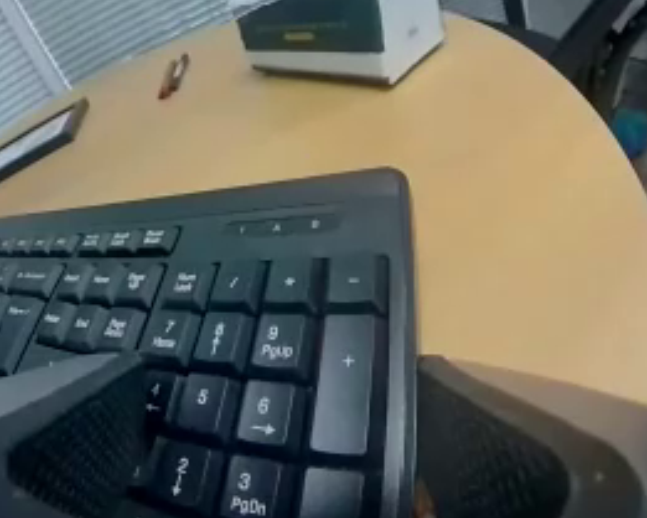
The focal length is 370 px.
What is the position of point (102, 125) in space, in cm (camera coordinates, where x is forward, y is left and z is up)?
(37.1, 25.8, 14.9)

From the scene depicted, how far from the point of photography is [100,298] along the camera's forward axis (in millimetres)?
112

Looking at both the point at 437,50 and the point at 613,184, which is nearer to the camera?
the point at 613,184

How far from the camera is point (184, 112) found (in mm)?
315

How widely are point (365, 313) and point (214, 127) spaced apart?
22.9 centimetres

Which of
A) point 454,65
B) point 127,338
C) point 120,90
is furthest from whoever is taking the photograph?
point 120,90

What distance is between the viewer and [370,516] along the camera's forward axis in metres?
0.076

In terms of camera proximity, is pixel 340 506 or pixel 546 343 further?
pixel 546 343

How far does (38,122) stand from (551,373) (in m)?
0.735

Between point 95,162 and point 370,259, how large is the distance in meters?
0.310

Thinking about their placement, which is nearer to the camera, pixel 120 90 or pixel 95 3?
pixel 120 90

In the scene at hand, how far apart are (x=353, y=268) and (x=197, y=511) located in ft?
0.238

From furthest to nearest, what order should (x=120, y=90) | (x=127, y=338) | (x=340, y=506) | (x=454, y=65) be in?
1. (x=120, y=90)
2. (x=454, y=65)
3. (x=127, y=338)
4. (x=340, y=506)

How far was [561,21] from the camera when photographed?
3.370ft

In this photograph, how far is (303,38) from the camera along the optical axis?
24.8 centimetres

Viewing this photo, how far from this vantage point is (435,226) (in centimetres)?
15.2

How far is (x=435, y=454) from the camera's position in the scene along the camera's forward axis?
3.48 inches

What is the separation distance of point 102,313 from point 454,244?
0.418ft

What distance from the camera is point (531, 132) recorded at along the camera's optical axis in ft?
0.561

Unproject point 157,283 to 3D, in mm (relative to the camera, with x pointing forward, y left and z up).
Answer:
(112, 52, -9)

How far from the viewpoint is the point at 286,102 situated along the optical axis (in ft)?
0.872

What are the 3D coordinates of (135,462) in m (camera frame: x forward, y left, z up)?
(0.088, 0.046, -0.055)
